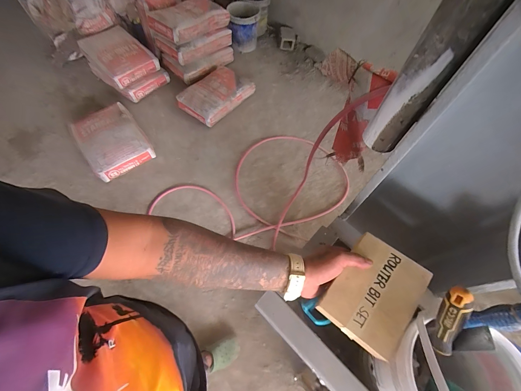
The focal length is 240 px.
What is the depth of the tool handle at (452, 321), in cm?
34.9
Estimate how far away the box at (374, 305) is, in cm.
41.1
